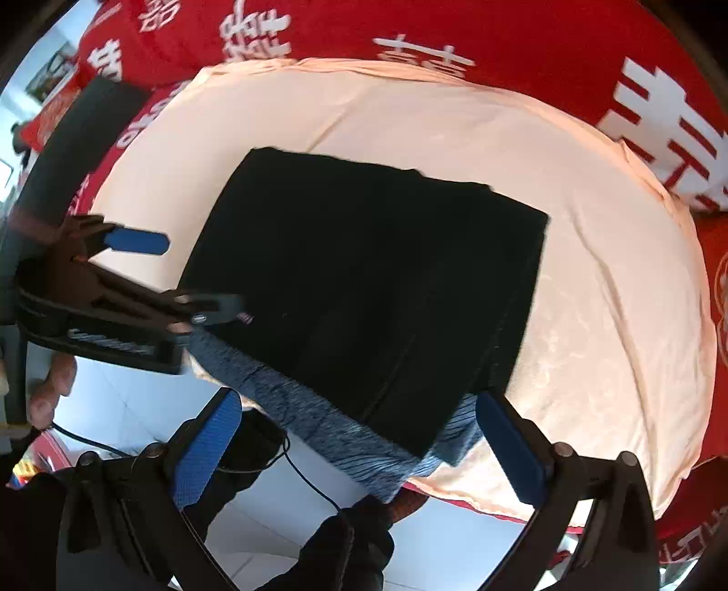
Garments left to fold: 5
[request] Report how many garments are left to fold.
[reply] 5 garments
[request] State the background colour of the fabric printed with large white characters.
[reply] The fabric behind the white characters is red.
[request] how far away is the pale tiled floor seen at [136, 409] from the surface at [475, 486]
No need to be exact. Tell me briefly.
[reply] That's roughly 104 centimetres.
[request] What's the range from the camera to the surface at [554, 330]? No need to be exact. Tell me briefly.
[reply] Roughly 20 centimetres from the viewpoint.
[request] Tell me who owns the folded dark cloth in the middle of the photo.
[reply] I can't tell from the photo who owns the folded dark cloth.
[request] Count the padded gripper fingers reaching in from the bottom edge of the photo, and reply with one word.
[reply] Two
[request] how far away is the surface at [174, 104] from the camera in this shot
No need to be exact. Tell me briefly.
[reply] Somewhere near 40 centimetres.
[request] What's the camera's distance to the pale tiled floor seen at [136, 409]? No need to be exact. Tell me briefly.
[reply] The pale tiled floor seen at [136, 409] sits about 70 centimetres away.
